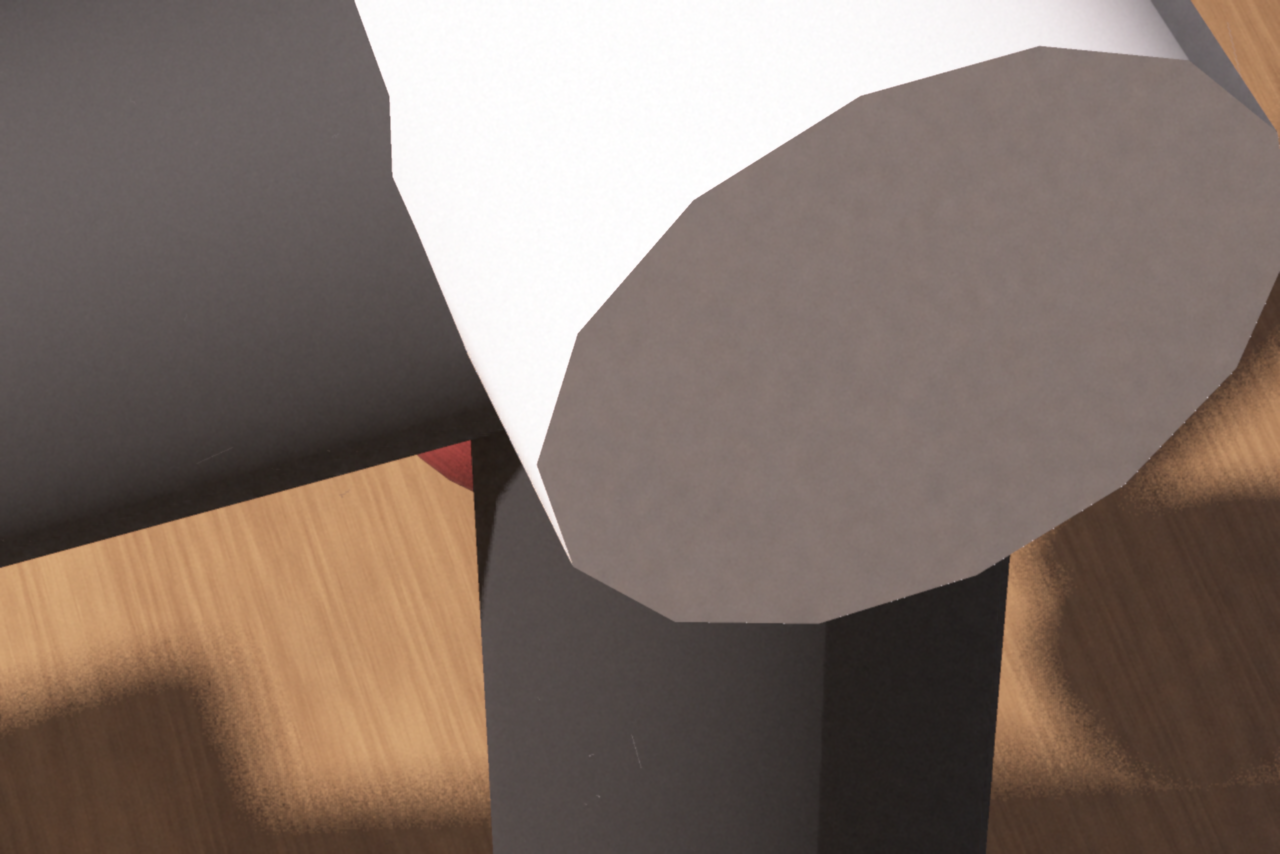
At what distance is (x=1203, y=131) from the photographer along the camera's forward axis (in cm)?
55.0

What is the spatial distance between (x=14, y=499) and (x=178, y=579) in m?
0.514

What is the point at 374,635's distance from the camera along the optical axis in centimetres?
113.0

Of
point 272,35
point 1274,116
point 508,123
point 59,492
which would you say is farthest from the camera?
point 1274,116

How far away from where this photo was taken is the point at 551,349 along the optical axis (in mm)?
540

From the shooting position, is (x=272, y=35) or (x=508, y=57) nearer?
(x=508, y=57)

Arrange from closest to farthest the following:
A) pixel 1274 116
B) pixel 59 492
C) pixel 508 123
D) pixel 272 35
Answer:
pixel 508 123
pixel 272 35
pixel 59 492
pixel 1274 116

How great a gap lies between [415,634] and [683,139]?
0.609 metres

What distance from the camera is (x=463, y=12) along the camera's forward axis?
1.829ft

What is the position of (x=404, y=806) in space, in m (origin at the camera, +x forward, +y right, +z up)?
(1.099, -0.053, -0.085)

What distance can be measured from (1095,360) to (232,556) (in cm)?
59.0

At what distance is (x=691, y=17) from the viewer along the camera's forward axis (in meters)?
0.536

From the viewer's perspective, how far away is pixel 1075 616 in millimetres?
1135

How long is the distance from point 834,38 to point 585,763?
0.512 ft

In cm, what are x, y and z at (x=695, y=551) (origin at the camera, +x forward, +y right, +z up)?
(57.2, 0.6, -1.5)

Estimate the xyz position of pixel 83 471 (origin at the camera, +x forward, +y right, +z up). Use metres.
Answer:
(0.619, -0.070, -0.006)

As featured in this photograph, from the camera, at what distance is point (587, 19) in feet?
1.778

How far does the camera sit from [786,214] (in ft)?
1.746

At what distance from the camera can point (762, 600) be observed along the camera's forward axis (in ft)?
1.917

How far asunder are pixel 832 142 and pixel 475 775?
0.592 m

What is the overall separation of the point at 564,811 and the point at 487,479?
5.7 cm

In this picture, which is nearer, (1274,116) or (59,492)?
(59,492)
